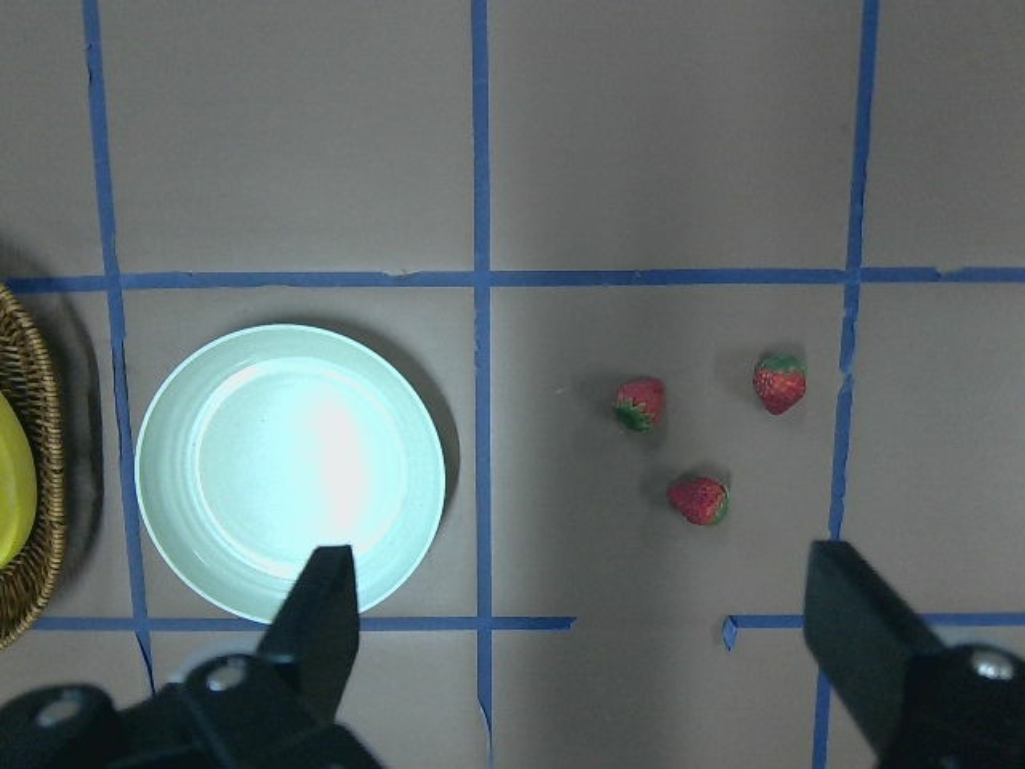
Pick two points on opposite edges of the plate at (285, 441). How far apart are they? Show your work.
Physical size: about 19.5 cm
Edge pixels: (136, 488), (440, 453)
Size in the image = sqrt((440 - 136)^2 + (488 - 453)^2) = 306 px
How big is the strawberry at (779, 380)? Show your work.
Physical size: about 3.6 cm
Edge pixels: (779, 356), (779, 414)
Size in the image = 414 - 356 = 58 px
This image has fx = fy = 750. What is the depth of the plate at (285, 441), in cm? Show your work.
Distance from the camera = focal length * physical size / size in the image = 750 * 19.5 / 306 = 47.8 cm
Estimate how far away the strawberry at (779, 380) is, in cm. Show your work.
Distance from the camera = focal length * physical size / size in the image = 750 * 3.6 / 58 = 46.6 cm
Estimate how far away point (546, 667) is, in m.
0.522
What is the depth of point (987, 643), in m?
0.520
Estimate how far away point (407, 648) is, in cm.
52.0
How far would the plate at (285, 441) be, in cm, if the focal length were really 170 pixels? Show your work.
Distance from the camera = focal length * physical size / size in the image = 170 * 19.5 / 306 = 10.8 cm
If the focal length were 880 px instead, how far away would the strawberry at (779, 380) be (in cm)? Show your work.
Distance from the camera = focal length * physical size / size in the image = 880 * 3.6 / 58 = 54.6 cm
